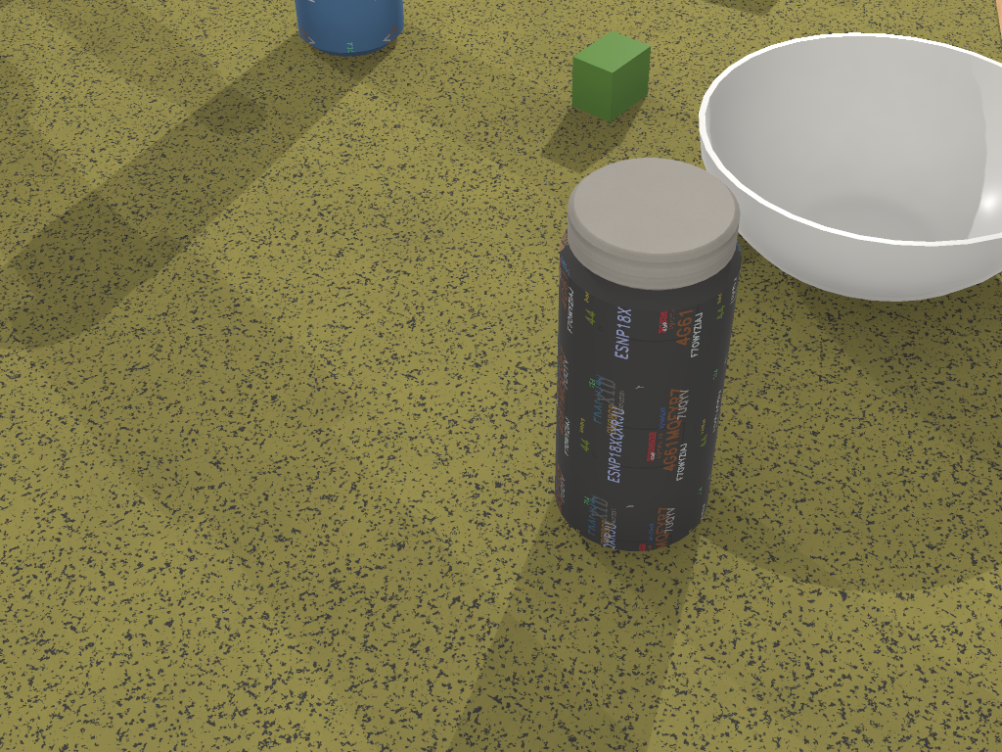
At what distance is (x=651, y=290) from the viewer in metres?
0.432

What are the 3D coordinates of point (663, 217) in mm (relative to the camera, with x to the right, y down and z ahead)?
(53, -51, 434)

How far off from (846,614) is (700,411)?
0.330 feet

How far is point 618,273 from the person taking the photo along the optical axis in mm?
428

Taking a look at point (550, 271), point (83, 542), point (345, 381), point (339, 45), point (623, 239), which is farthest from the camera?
point (339, 45)

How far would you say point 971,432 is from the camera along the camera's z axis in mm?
567

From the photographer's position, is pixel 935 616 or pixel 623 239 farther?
pixel 935 616

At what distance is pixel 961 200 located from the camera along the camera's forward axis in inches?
26.20

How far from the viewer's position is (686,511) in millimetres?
509

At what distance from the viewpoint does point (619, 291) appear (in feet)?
1.423

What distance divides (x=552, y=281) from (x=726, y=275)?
209mm

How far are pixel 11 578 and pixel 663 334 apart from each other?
0.891ft

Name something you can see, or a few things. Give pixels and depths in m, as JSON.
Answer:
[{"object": "block", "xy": [611, 75], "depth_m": 0.722}]

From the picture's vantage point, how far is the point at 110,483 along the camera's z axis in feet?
1.815

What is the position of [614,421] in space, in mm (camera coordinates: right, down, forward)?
(40, 16, 470)

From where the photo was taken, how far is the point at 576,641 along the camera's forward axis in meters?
0.493

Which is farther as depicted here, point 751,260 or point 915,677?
point 751,260

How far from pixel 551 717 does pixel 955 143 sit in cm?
37.7
